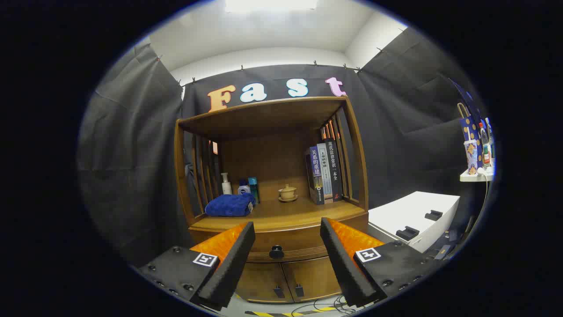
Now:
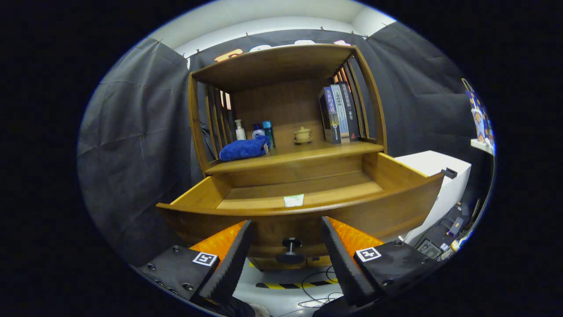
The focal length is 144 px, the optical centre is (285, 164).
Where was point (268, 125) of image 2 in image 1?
[254, 181]
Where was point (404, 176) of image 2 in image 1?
hidden
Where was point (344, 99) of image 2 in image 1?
[329, 159]
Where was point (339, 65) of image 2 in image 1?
[328, 117]
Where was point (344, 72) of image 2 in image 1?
[332, 126]
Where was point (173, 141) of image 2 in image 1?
[162, 178]
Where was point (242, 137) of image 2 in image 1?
[228, 191]
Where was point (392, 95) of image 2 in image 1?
[380, 136]
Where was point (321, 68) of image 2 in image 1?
[309, 120]
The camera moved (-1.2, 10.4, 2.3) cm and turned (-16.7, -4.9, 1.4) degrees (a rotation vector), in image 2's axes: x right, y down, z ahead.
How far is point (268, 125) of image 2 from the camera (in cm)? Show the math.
Same point in image 1: (254, 181)
Lens distortion: too large to triangulate
Estimated depth ≈ 65.8 cm
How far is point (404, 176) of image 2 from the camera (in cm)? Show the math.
Same point in image 1: hidden, so can't triangulate
Estimated depth ≈ 23.9 cm
